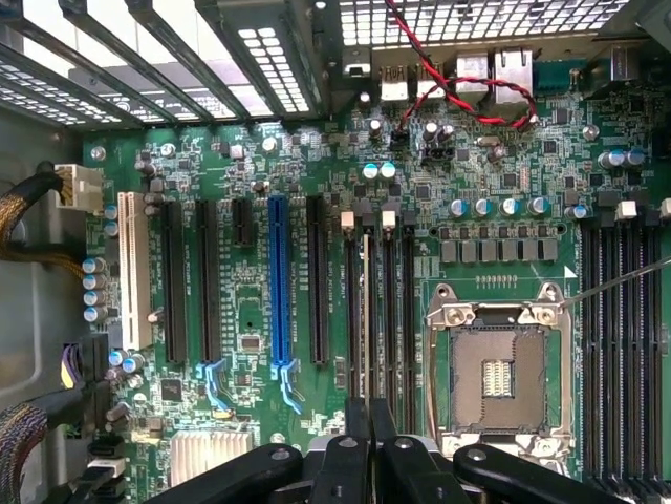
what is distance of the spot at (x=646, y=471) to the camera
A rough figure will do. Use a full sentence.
The spot at (x=646, y=471) sits 214 mm from the camera.

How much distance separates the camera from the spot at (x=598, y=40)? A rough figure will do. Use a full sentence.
The z-distance from the camera to the spot at (x=598, y=40) is 184 mm.

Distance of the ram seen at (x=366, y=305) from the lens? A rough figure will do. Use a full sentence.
Measured from the camera, the ram seen at (x=366, y=305) is 223 mm away.

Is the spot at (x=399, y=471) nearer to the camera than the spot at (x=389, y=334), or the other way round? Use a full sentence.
Of the two, the spot at (x=389, y=334) and the spot at (x=399, y=471), the one nearest the camera is the spot at (x=399, y=471).

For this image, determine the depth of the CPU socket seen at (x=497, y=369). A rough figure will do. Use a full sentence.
The camera sees the CPU socket seen at (x=497, y=369) at a depth of 221 mm.

